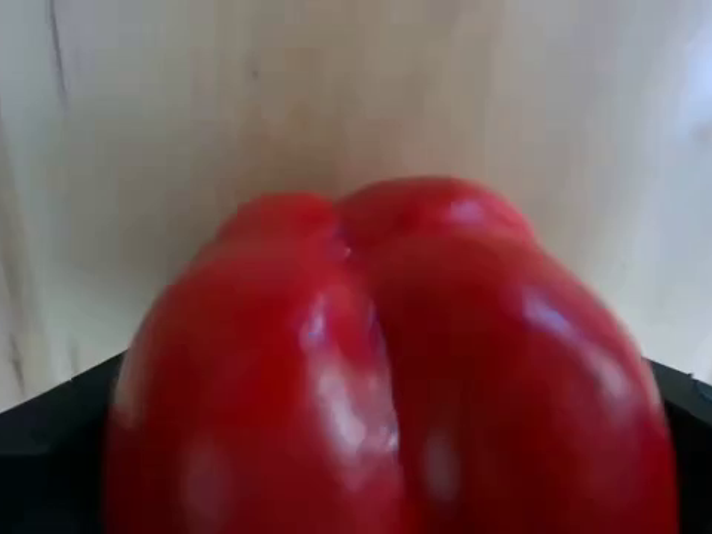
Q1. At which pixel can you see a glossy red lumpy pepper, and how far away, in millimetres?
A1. 392,371, 66mm

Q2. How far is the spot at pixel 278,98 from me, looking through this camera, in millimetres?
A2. 94

